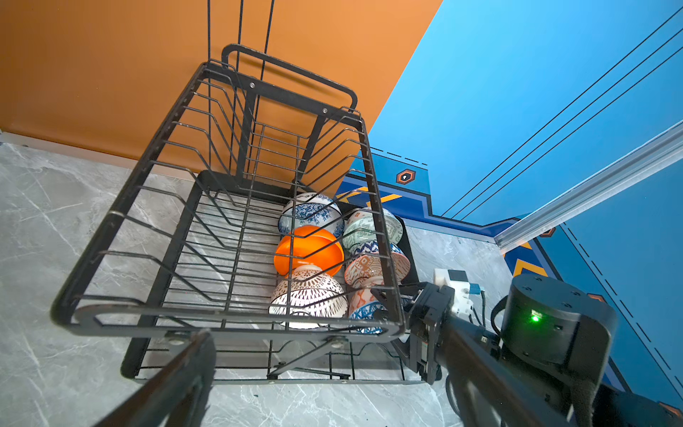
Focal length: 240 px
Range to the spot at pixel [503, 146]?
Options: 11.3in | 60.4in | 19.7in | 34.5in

19.7in

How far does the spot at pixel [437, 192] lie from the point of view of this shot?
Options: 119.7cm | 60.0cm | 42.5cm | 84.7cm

60.0cm

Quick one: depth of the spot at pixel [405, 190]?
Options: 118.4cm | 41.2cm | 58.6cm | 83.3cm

58.6cm

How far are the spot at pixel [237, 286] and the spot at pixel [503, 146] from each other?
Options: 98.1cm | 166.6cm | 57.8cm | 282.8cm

57.8cm

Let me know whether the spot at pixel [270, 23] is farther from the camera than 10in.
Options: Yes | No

Yes

